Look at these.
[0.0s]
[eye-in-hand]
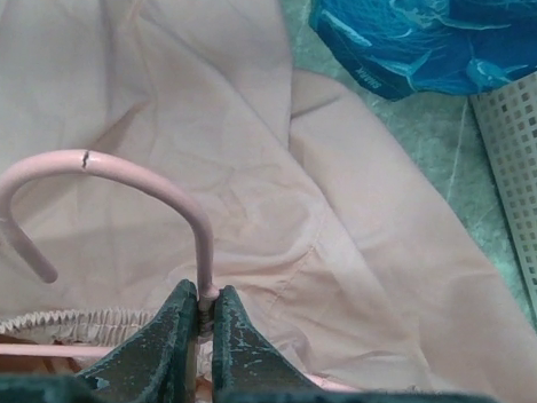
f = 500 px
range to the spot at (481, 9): 0.378 metres
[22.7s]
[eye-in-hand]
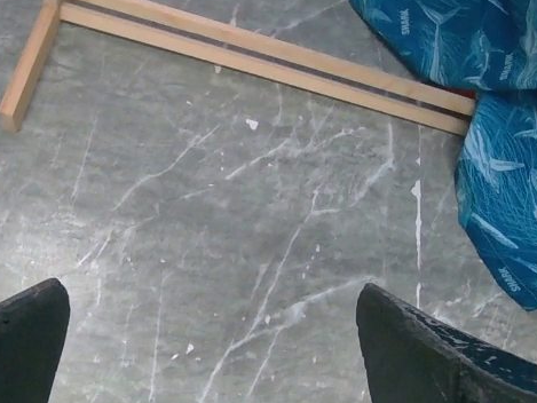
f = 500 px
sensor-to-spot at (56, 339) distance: 0.133 metres
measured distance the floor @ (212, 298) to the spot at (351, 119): 0.248 metres
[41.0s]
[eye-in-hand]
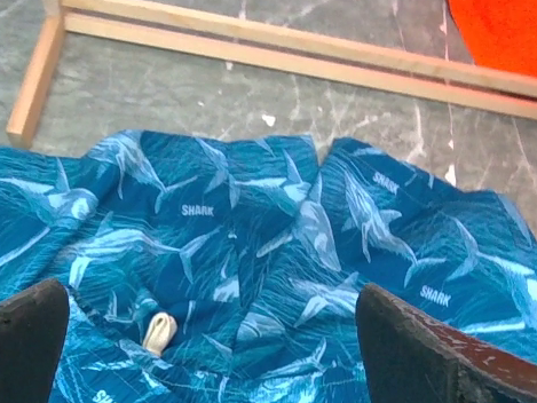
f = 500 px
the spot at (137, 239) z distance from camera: 0.364 metres
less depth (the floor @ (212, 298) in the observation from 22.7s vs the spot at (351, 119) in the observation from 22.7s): The floor @ (212, 298) in the observation from 22.7s
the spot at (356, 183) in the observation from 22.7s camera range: 0.488 metres
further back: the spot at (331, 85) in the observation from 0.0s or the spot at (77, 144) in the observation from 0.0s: The spot at (331, 85) in the observation from 0.0s
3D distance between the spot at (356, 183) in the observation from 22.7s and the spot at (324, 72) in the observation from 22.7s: 0.122 metres
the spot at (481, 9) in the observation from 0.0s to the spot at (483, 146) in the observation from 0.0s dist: 0.161 metres
